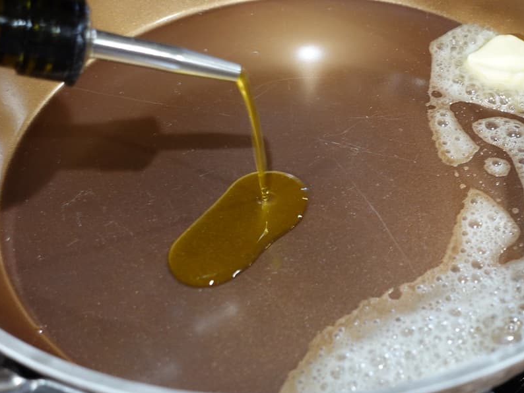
When the metal pour spout @ (160, 56) and the pat of butter are compared by distance to the camera, the closer is the metal pour spout.
